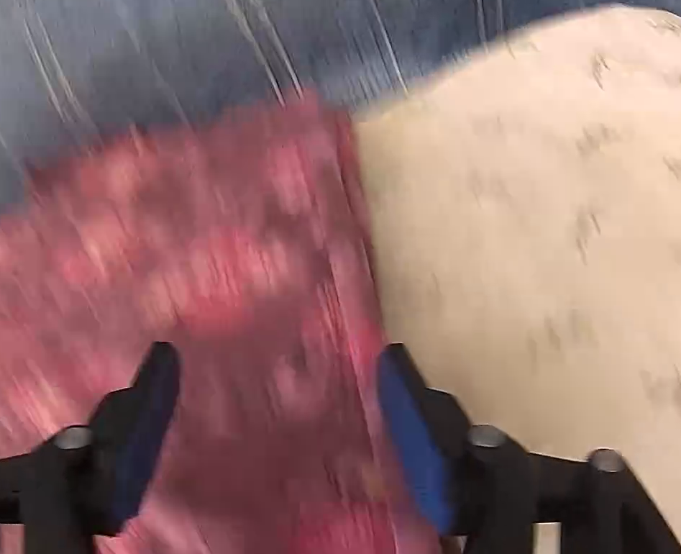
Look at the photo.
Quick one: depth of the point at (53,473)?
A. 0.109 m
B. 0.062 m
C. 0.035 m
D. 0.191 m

B

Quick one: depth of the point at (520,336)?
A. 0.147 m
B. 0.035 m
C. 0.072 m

A

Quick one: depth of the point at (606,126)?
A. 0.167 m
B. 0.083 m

A

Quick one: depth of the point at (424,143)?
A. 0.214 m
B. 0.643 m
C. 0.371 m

A

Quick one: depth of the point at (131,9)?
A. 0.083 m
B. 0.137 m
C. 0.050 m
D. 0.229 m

D

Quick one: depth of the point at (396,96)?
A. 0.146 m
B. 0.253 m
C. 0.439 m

B

